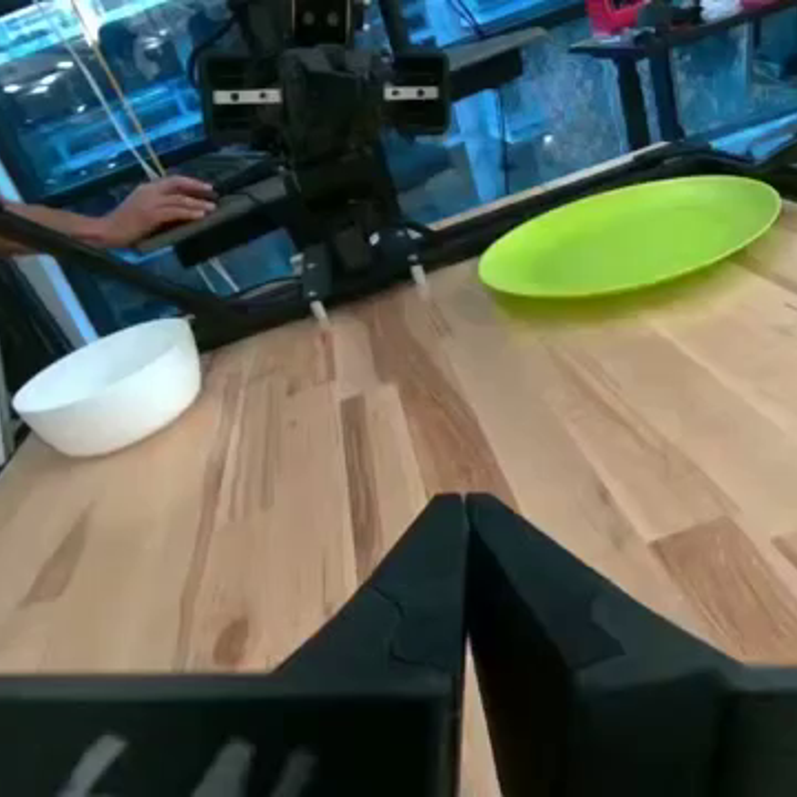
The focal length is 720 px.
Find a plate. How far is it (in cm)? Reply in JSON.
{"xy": [643, 233], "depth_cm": 63.9}
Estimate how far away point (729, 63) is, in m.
3.582
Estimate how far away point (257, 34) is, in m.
0.560
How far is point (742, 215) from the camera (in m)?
0.584
